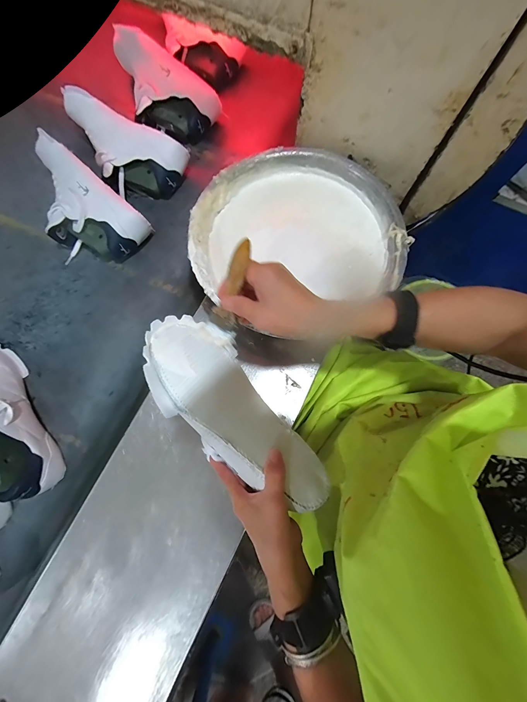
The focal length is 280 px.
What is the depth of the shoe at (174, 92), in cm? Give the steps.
Opposite edges: (113, 25), (221, 113)
Real size across the view ≈ 29.9 cm
Apparent size = √((221 - 113)² + (113 - 25)²) = 139 px
Distance from the camera = focal length × real size / apparent size = 280 × 29.9 / 139 = 60.2 cm
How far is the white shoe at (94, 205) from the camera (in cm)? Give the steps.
Opposite edges: (37, 130), (152, 233)
Real size across the view ≈ 30.0 cm
Apparent size = √((152 - 37)² + (233 - 130)²) = 154 px
Distance from the camera = focal length × real size / apparent size = 280 × 30.0 / 154 = 54.5 cm
